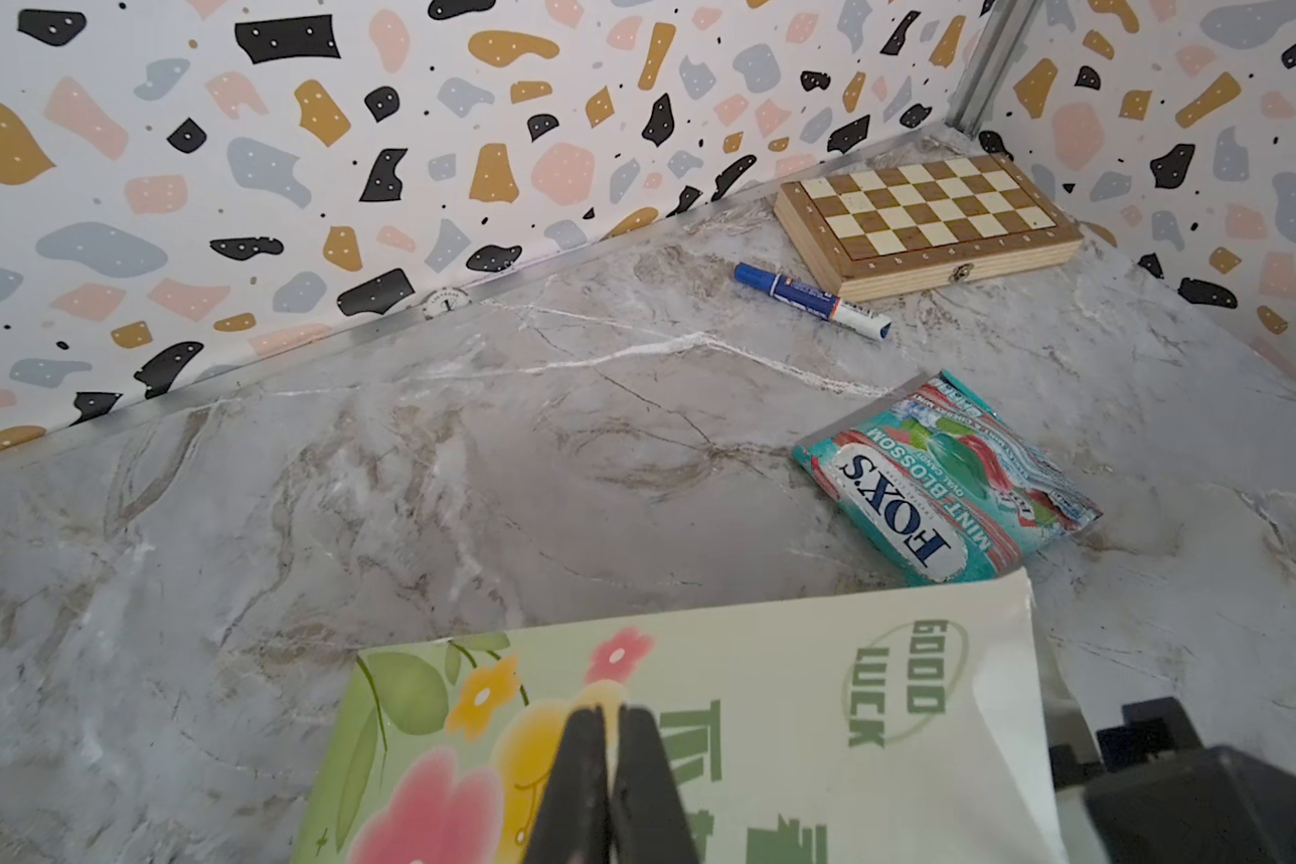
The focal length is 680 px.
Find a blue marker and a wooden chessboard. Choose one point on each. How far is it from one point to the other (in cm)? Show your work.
Blue marker: pixel (764, 280), depth ≈ 55.9 cm
Wooden chessboard: pixel (898, 229), depth ≈ 58.2 cm
Difference across the image ≈ 12.8 cm
Depth difference = 58.2 − 55.9 = 2.3 cm
Distance = √(difference across the image² + depth difference²) = √(12.8² + 2.3²) = 13.0 cm
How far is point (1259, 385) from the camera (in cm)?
54.3
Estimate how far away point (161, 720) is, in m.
0.351
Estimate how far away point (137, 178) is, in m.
0.391
